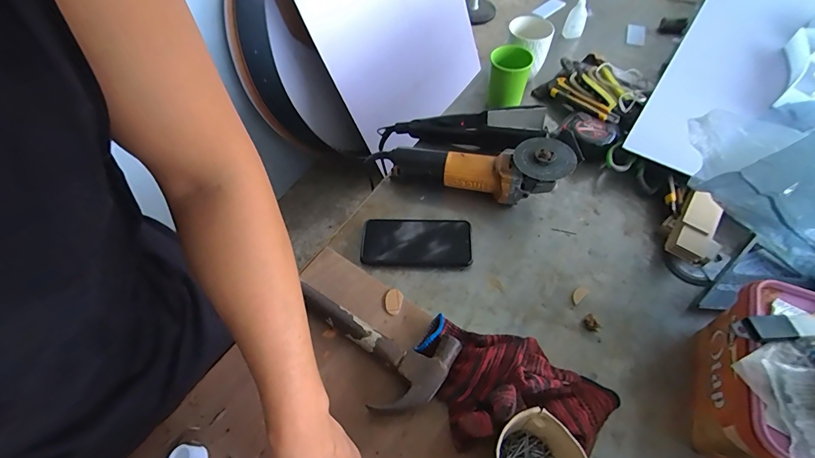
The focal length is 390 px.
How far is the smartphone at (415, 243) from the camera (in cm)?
60.1
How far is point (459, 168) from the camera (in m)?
0.593
